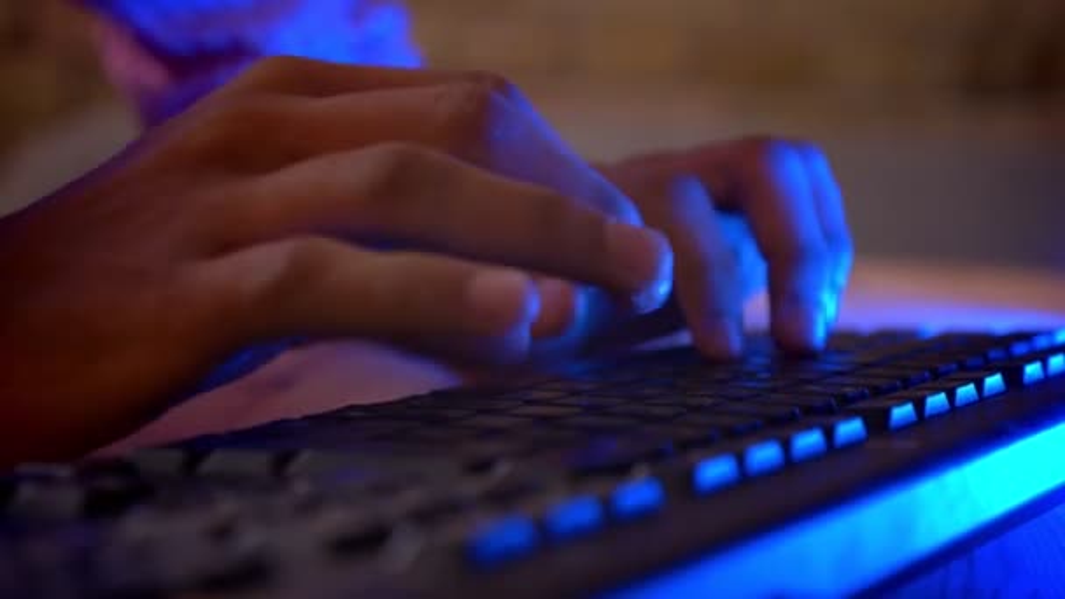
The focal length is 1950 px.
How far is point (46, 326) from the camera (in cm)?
44.5
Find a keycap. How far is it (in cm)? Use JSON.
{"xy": [239, 465], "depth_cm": 36.2}
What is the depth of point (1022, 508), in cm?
39.0
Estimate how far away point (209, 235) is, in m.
0.445
